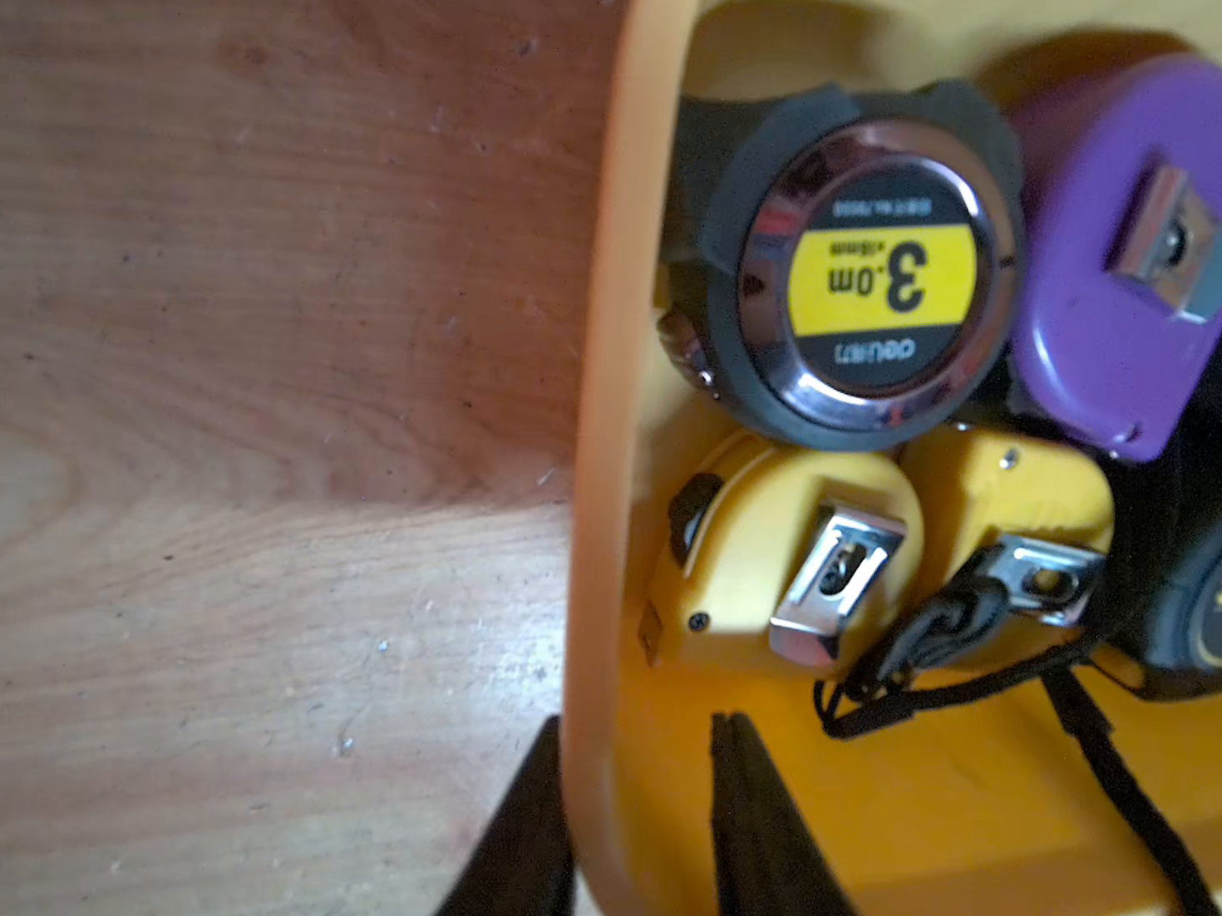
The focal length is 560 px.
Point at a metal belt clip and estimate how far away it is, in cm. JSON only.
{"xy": [857, 541], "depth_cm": 11.9}
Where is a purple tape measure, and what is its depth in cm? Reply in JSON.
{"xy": [1140, 143], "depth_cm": 10.7}
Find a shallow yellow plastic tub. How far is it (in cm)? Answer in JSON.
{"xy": [968, 829], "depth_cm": 11.4}
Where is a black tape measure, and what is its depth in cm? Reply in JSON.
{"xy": [840, 254], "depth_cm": 9.4}
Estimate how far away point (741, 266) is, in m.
0.092
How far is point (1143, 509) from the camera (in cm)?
13.8
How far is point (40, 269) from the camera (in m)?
0.100
